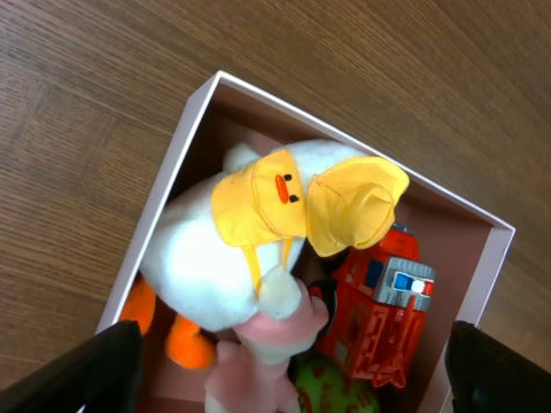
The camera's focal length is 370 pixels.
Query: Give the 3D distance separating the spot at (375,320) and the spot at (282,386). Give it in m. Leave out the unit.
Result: 0.069
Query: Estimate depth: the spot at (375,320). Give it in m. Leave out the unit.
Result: 0.213
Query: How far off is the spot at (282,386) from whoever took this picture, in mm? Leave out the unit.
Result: 224
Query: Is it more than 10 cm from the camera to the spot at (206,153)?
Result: Yes
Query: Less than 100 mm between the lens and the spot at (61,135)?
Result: No
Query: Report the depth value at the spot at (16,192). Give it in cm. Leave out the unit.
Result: 20.8
